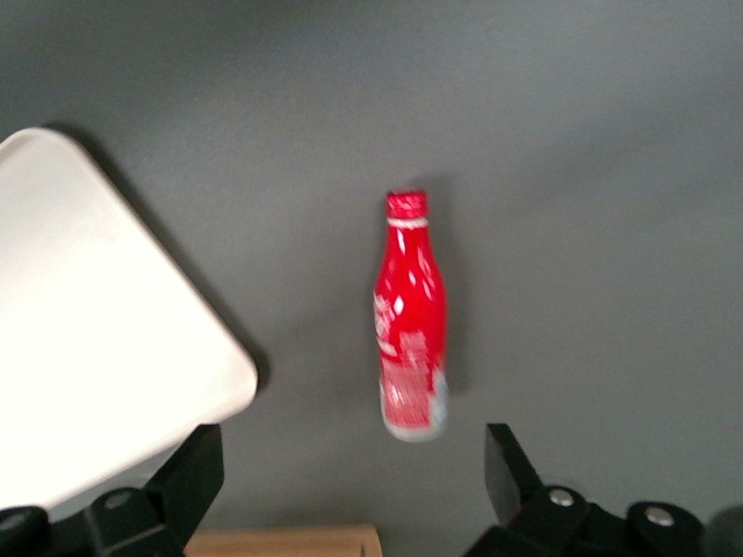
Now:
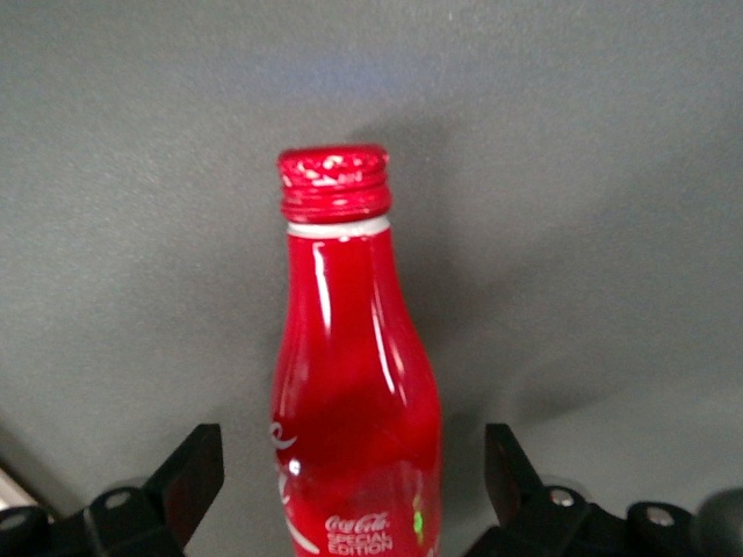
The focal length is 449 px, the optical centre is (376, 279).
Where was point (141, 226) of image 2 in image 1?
[314, 225]
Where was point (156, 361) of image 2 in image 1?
[314, 286]
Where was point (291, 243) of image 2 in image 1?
[386, 234]
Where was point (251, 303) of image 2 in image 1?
[360, 259]
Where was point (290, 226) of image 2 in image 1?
[386, 228]
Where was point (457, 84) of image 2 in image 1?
[453, 168]
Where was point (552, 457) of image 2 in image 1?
[496, 335]
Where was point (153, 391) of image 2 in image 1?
[311, 300]
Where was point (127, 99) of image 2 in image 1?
[314, 172]
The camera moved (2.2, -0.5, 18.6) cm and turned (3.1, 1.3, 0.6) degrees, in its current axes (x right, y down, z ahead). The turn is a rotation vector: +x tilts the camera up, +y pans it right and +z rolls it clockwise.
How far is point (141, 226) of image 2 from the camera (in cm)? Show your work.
In image 1: (314, 225)
Lens distortion: small
With the camera's turn undone = (314, 225) rotated by (-3.1, -1.3, -0.6) degrees = (303, 250)
Parallax in x = 303 - 141 = 162 px
Pixels from centre = 303 - 376 = -73 px
Depth = (focal length × move right - pixels from centre × move ahead) / parallax = (449 × 2.2 - (-73) × 18.6) / 162 = (987.8 - (-1357.8)) / 162 = 2345.6 / 162 = 14.5 cm
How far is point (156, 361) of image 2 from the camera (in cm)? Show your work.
In image 1: (314, 286)
Lens distortion: small
With the camera's turn undone = (314, 286) rotated by (-3.1, -1.3, -0.6) degrees = (304, 311)
Parallax in x = 304 - 156 = 148 px
Pixels from centre = 304 - 376 = -72 px
Depth = (focal length × move right - pixels from centre × move ahead) / parallax = (449 × 2.2 - (-72) × 18.6) / 148 = (987.8 - (-1339.2)) / 148 = 2327 / 148 = 15.7 cm
